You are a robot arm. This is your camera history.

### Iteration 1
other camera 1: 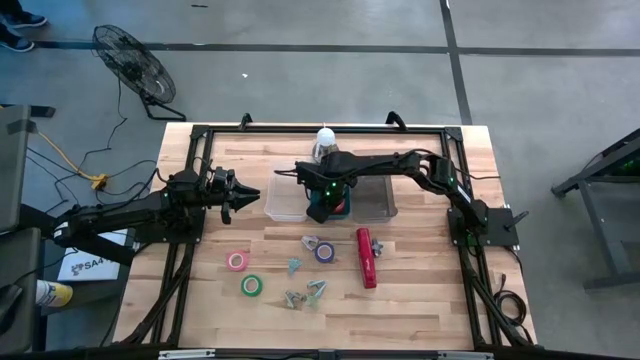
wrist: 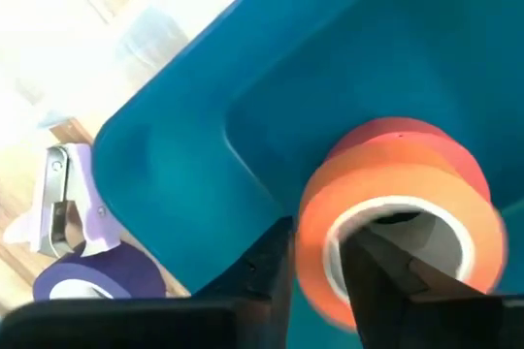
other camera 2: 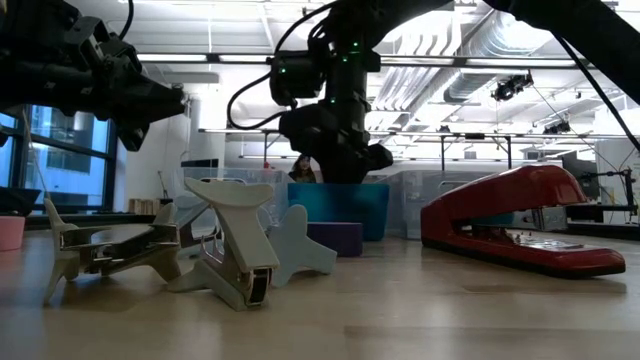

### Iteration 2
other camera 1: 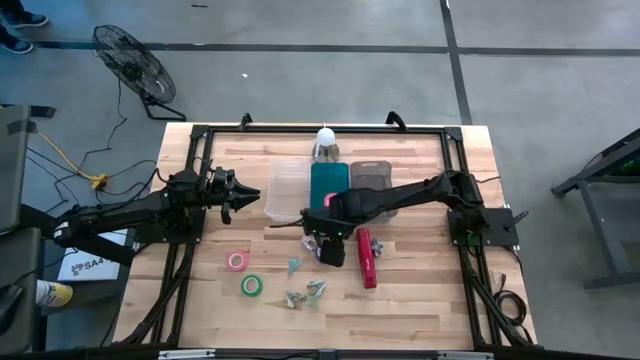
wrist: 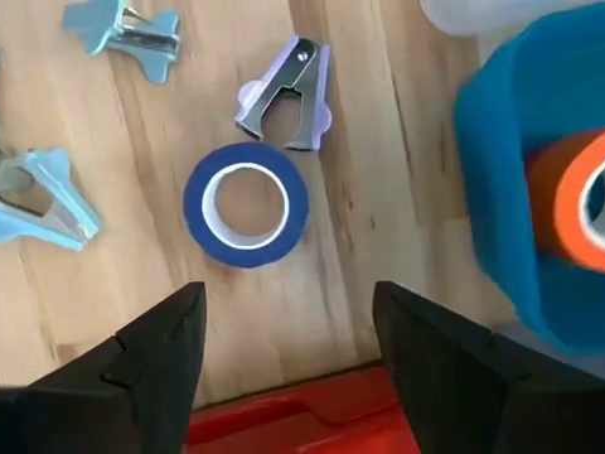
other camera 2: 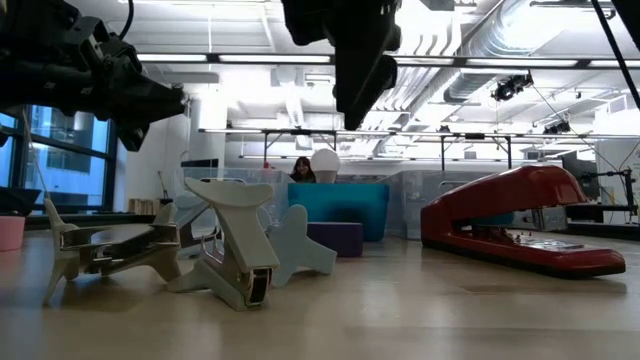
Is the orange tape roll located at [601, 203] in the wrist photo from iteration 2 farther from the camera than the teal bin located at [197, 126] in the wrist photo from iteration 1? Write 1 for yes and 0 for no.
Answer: 1
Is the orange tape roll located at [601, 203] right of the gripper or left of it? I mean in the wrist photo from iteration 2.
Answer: right
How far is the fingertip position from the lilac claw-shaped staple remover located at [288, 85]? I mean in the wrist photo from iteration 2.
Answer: roughly 124 mm
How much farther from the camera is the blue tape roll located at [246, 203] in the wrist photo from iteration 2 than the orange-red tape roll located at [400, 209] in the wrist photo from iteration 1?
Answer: 139 mm
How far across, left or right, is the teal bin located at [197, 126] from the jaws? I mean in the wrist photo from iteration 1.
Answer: left by 48 mm
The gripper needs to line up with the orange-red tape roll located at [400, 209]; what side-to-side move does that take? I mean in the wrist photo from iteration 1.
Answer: right by 19 mm
